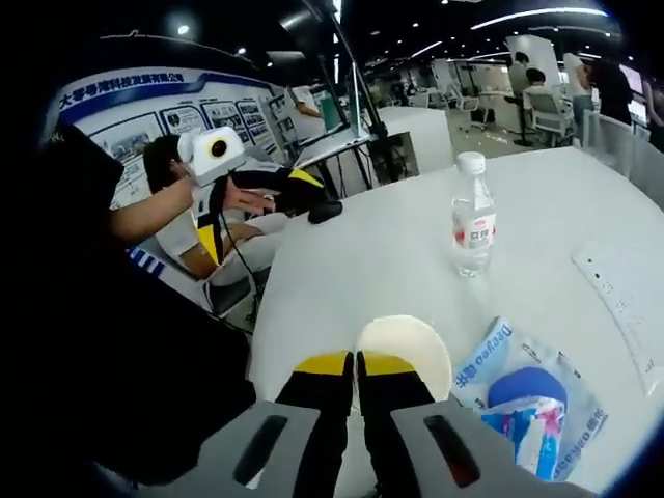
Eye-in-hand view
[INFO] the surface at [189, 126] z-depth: 196.5cm.
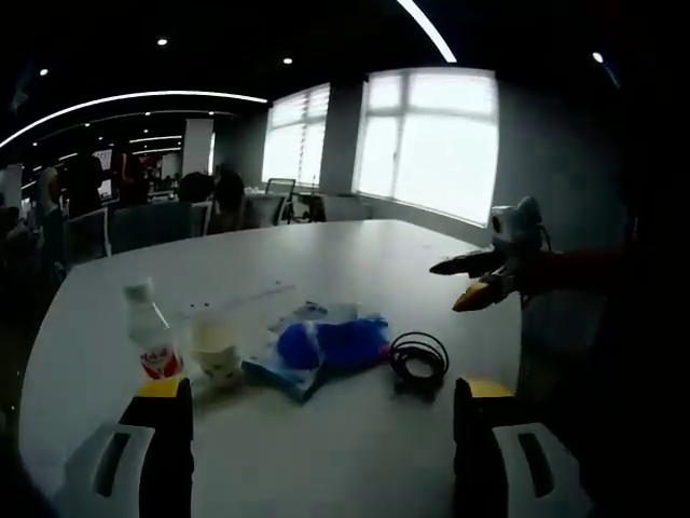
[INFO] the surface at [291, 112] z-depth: 326.0cm.
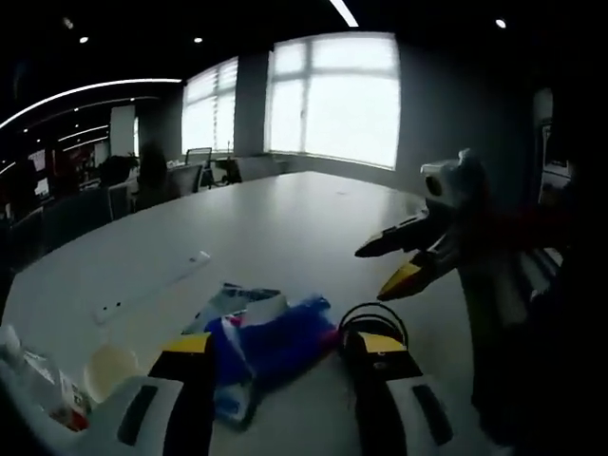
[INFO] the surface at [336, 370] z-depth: 21.2cm.
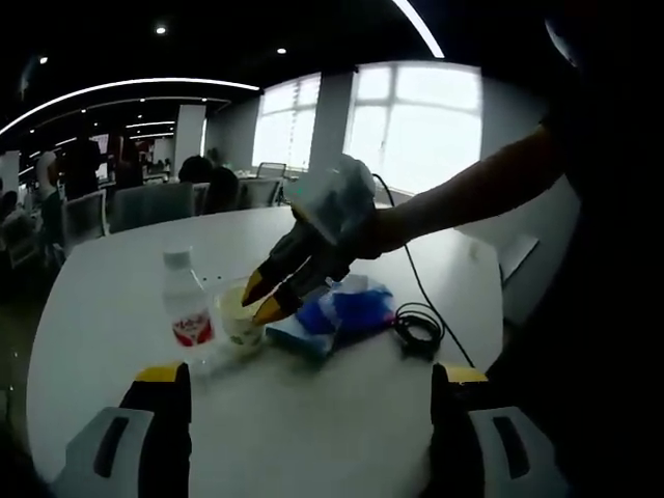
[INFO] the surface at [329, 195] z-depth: 18.8cm.
